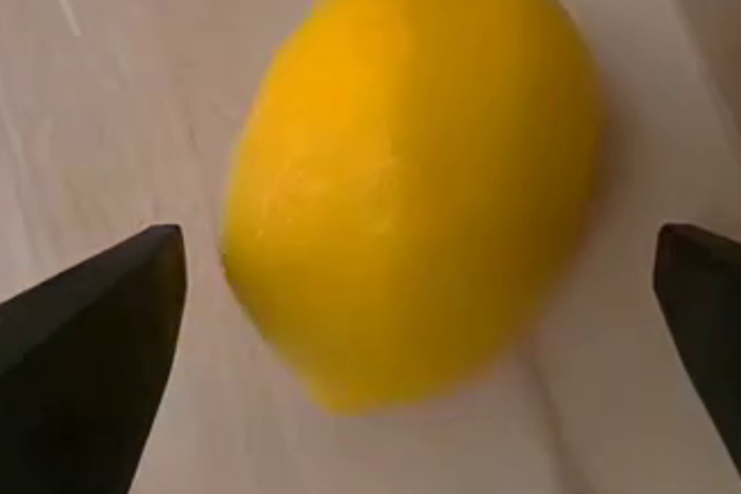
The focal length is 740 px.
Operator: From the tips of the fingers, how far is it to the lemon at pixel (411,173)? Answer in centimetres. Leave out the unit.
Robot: 2.8
